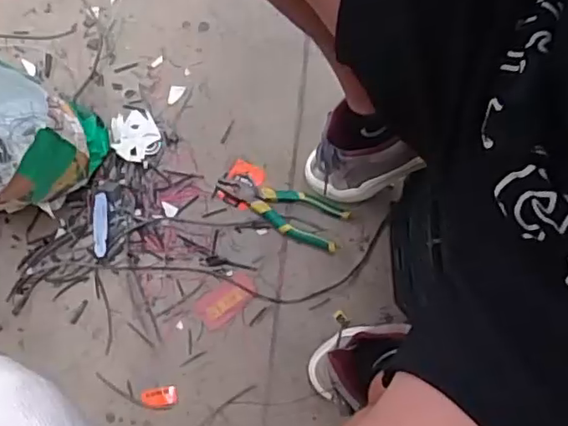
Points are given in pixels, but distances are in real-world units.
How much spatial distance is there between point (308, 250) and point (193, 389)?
0.255 m

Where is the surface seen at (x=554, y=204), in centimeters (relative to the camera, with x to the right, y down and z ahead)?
(18.2, -0.6, 41.1)

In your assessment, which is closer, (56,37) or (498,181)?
(498,181)

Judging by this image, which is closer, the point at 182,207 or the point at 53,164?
the point at 53,164

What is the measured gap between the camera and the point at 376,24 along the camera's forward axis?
521 mm

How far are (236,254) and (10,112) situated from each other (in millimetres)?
397

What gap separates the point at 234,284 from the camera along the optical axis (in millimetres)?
840

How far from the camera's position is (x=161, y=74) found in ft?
3.019

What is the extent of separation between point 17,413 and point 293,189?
67.9cm

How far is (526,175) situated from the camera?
0.420 metres

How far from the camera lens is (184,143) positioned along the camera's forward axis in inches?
35.16

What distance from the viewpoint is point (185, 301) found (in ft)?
2.745

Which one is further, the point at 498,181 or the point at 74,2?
the point at 74,2

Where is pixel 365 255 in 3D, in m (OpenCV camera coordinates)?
(0.116, 0.061, 0.857)

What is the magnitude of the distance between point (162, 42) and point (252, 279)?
0.404 meters

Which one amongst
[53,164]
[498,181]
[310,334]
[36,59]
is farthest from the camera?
[36,59]

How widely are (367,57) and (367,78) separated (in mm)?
21

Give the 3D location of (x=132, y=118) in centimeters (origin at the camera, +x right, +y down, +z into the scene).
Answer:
(-23.0, -14.4, 88.9)

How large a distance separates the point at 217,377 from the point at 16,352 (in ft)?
0.949

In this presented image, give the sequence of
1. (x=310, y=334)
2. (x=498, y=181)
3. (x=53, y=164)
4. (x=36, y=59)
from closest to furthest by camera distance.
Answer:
1. (x=498, y=181)
2. (x=53, y=164)
3. (x=310, y=334)
4. (x=36, y=59)

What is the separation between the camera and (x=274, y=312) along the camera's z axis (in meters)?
0.833

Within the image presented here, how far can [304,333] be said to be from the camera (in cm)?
83.1

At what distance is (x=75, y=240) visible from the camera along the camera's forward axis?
2.791ft
